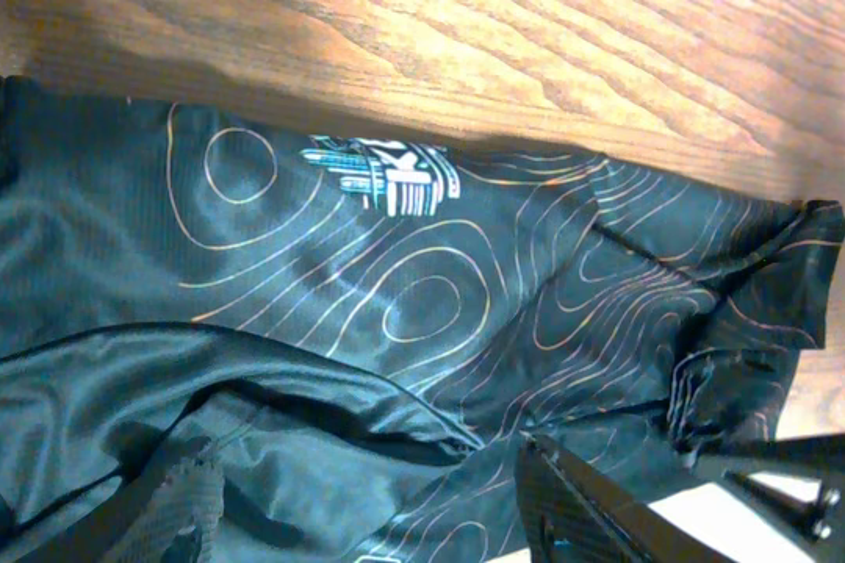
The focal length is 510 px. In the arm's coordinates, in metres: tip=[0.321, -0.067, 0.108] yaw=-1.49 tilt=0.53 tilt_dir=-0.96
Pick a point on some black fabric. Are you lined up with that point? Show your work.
Black fabric: at (346, 305)
Where the gripper would land: (237, 321)
Error right in the picture ≈ 0.041 m
Error up in the picture ≈ 0.004 m
Picture right, in the arm's axes = (cos(yaw), sin(yaw)) = (cos(-1.49), sin(-1.49)) = (0.081, -0.997)
Picture up, in the arm's axes = (-sin(yaw), cos(yaw)) = (0.997, 0.081)
Move = error right × picture right + error up × picture up = 0.041 × (0.081, -0.997) + 0.004 × (0.997, 0.081) = (0.007, -0.041) m
Target = tip + move = (0.321, -0.067) + (0.007, -0.041) = (0.328, -0.108) m
Length of the move = √(0.007² + (-0.041)²) = 0.042 m
Lined up (within 0.02 m)? 0.042 ≥ 0.02, so no
